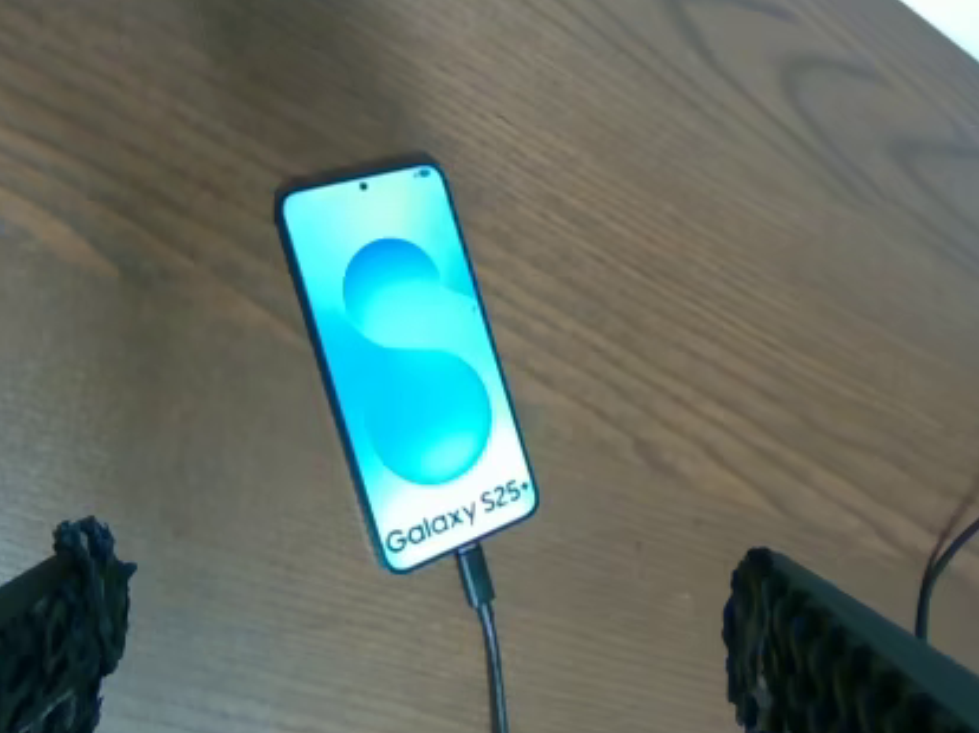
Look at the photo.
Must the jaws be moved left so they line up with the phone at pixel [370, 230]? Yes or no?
Yes
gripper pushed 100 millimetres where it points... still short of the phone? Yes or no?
Yes
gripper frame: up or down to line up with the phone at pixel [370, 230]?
Down
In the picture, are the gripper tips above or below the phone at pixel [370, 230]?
Below
